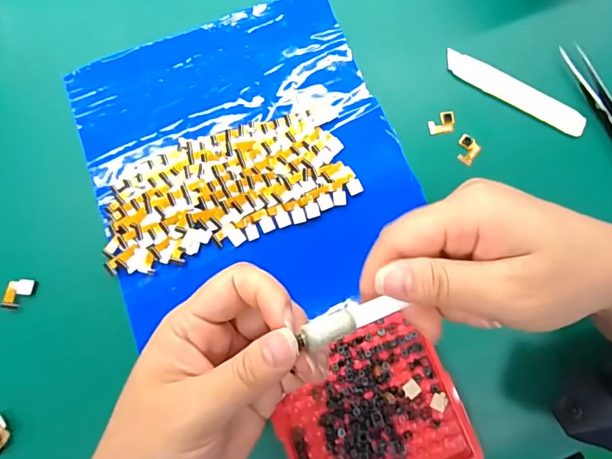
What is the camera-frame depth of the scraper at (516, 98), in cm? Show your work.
Opposite edges: (446, 58), (584, 129)
Physical size across the view: about 10.7 cm
Apparent size = sqrt((584 - 446)^2 + (129 - 58)^2) = 155 px
Focal length: about 460 px
Distance from the camera = focal length * physical size / apparent size = 460 * 10.7 / 155 = 31.8 cm
